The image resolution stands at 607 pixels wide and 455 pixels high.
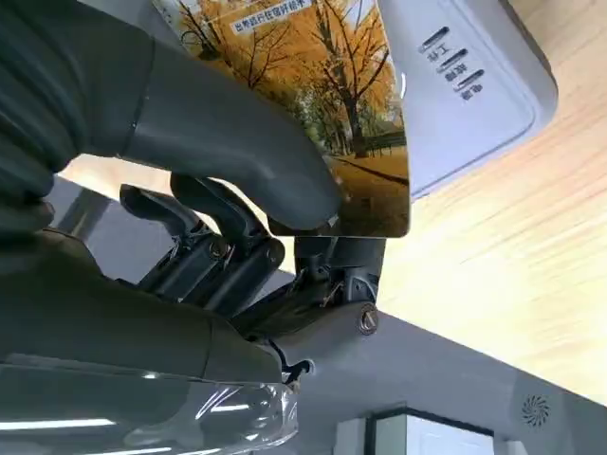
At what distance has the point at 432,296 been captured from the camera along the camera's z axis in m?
0.268

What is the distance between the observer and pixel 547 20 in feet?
0.412

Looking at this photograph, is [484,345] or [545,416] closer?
[484,345]

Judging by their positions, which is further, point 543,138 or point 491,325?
point 491,325

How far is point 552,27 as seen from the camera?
0.127 metres

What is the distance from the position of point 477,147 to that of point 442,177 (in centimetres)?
1.9

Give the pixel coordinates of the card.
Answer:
[354,104]

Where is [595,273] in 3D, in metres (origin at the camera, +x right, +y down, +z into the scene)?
(0.168, 0.027, 0.221)

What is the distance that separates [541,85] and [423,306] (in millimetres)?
196

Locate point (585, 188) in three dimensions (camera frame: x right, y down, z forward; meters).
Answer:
(0.128, -0.018, 0.175)

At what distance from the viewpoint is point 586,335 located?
278 mm

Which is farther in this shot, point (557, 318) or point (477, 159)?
point (557, 318)

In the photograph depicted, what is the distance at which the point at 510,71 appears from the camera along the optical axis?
10.7cm

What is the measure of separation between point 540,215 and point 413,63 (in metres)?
0.125

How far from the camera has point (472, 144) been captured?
0.131 metres

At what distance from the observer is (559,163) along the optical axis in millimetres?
167

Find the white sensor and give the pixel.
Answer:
[467,85]

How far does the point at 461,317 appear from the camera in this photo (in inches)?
11.17

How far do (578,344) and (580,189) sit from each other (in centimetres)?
17.8

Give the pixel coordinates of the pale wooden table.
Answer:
[554,265]
